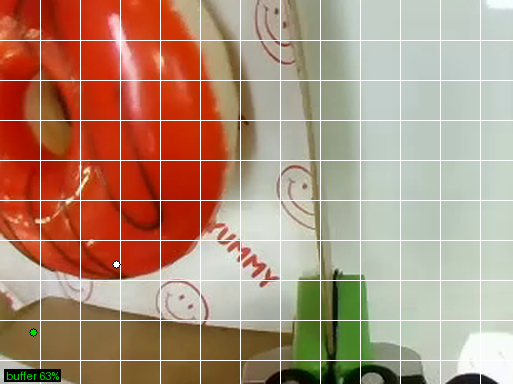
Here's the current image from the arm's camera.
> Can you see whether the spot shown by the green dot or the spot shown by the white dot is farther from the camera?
the spot shown by the green dot
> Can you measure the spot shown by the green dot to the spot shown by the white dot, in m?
around 0.065 meters
